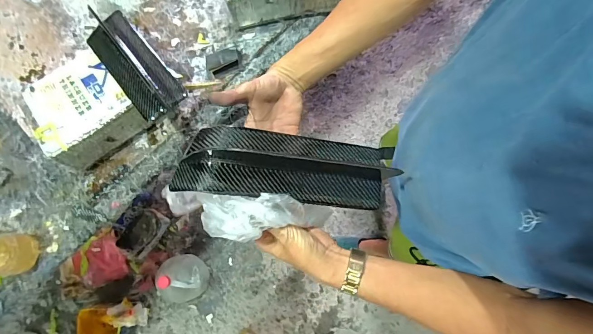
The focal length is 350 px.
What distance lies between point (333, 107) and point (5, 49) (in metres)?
1.07

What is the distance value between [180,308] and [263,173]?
1.12 metres

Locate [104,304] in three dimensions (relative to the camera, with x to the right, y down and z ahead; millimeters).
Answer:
(-741, 530, 1333)

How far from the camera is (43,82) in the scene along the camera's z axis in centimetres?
65.0

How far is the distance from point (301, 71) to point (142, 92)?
329mm

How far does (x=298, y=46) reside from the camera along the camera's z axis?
0.47 meters

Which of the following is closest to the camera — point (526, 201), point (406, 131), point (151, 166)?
point (526, 201)

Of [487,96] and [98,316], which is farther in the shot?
[98,316]

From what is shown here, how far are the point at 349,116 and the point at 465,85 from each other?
112.6 centimetres

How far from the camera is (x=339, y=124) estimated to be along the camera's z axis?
58.55 inches

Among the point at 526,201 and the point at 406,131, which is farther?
the point at 406,131

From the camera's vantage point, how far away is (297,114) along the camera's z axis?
0.49m

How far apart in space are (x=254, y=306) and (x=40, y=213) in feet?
2.82

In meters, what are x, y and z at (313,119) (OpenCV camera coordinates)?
(0.075, -0.203, 1.485)

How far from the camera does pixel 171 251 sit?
4.509ft

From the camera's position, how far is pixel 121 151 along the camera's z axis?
0.73 m

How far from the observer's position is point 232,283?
53.39 inches

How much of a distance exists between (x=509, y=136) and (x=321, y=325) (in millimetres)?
1204

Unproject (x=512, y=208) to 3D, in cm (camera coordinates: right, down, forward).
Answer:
(18.6, 3.5, 29.8)

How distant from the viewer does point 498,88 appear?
316 mm

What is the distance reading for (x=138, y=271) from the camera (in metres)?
1.34

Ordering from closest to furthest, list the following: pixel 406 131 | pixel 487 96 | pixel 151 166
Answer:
pixel 487 96, pixel 406 131, pixel 151 166

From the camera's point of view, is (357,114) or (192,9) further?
(357,114)
